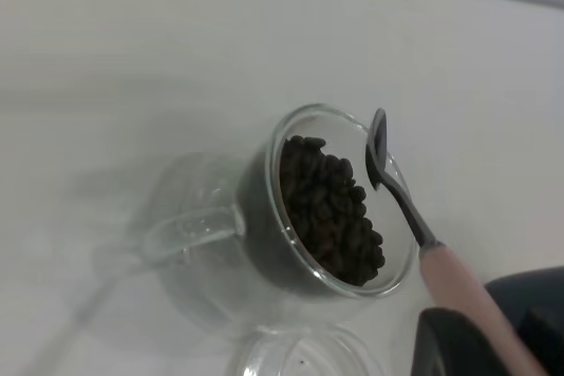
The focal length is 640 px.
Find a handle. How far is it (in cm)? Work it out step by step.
Location: (195, 228)
Edge pixels: (186, 214), (196, 245)
Apparent size = √((196 - 186)² + (245 - 214)²) = 33 px
Physical size ≈ 1.3 cm
Distance = focal length × physical size / apparent size = 640 × 1.3 / 33 = 25.2 cm
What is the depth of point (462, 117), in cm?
50.4
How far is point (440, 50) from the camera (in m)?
0.522
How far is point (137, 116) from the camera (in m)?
0.322
